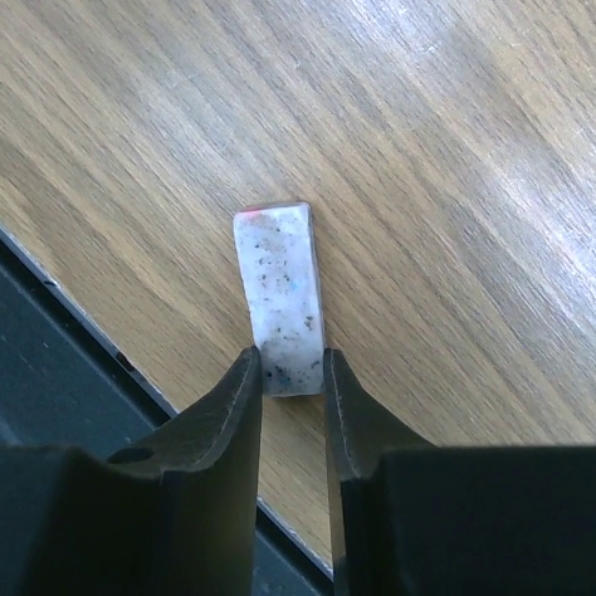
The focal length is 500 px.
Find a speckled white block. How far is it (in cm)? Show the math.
Pixel: (273, 234)
Edges: (270, 207), (293, 395)
Span in pixels = sqrt((293 - 270)^2 + (395 - 207)^2) = 189 px
Real span: about 5.3 cm
Depth = focal length * real span / span in pixels = 500 * 5.3 / 189 = 14.0 cm
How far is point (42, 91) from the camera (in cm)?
13.9
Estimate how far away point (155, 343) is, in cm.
15.9
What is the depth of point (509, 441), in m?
0.154
